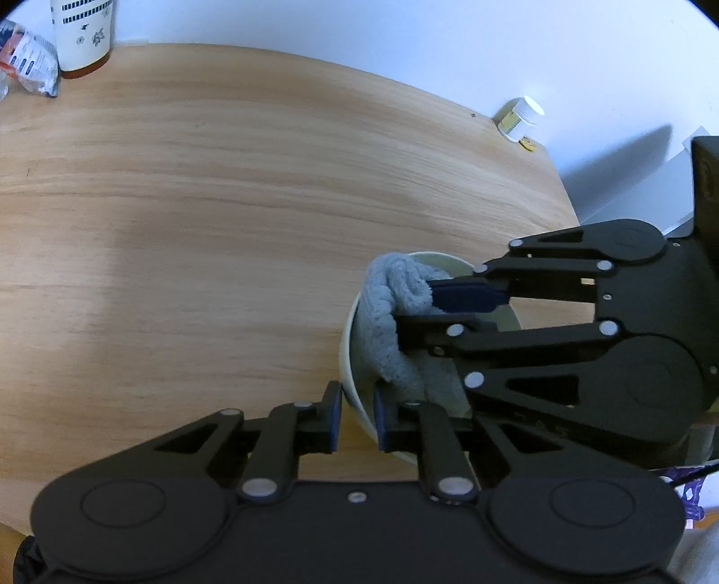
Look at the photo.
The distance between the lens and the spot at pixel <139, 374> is 17.0 centimeters.
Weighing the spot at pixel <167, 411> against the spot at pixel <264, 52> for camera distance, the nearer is the spot at pixel <167, 411>.
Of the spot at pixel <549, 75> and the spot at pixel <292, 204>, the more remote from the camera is the spot at pixel <549, 75>.
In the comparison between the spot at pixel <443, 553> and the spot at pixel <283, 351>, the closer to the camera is the spot at pixel <443, 553>.
